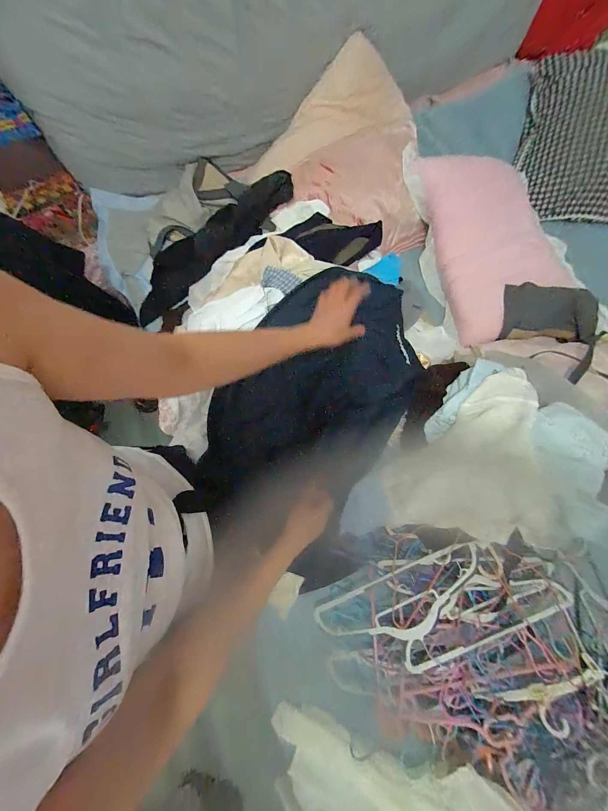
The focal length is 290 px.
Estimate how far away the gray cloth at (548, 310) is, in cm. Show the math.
Opposite edges: (503, 310), (598, 316)
Actual span ≈ 27.2 cm
Span in pixels = √((598 - 503)² + (316 - 310)²) = 95 px
Depth = focal length × actual span / span in pixels = 290 × 27.2 / 95 = 83.0 cm
